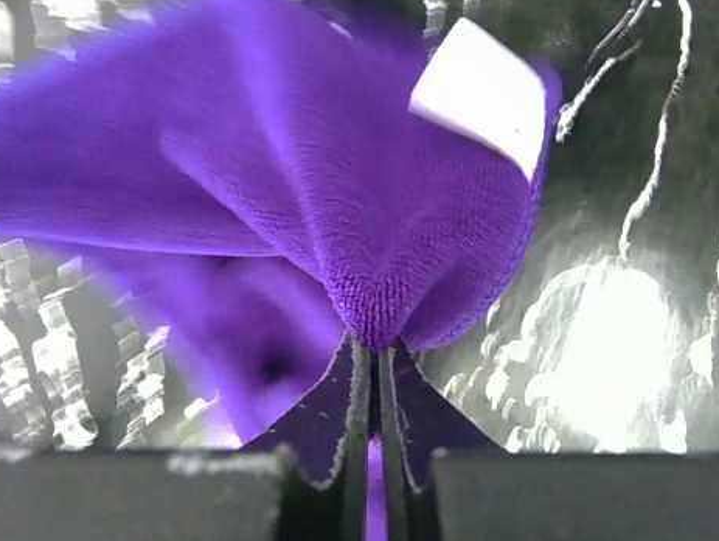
The estimated depth of point (595, 221) from the camera is 20.1 cm.
The distance between the camera and point (6, 288) comes out to 37.0 cm.
The z-distance from the camera to point (59, 134) is 19.1 cm.
Between point (461, 137) and point (688, 473), the one lying at greater depth is point (461, 137).
Point (458, 55) lies at roughly 18.5 cm from the camera.
Point (705, 47) has a depth from the camera of 17.1 cm.
